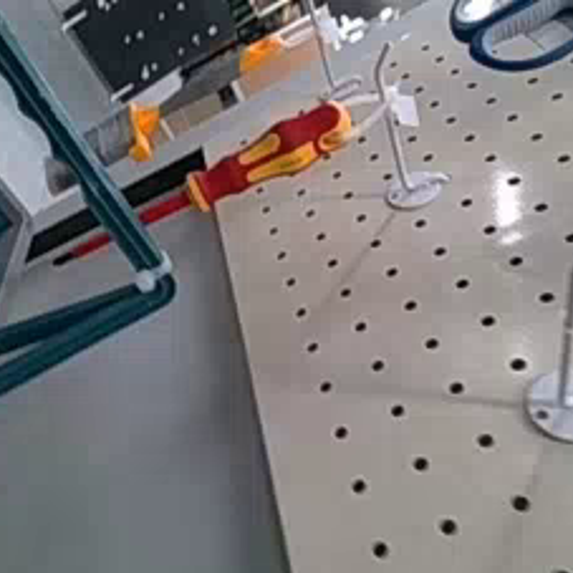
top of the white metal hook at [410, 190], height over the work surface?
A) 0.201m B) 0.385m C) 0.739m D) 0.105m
D) 0.105m
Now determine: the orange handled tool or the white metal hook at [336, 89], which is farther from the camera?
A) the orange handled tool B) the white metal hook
B) the white metal hook
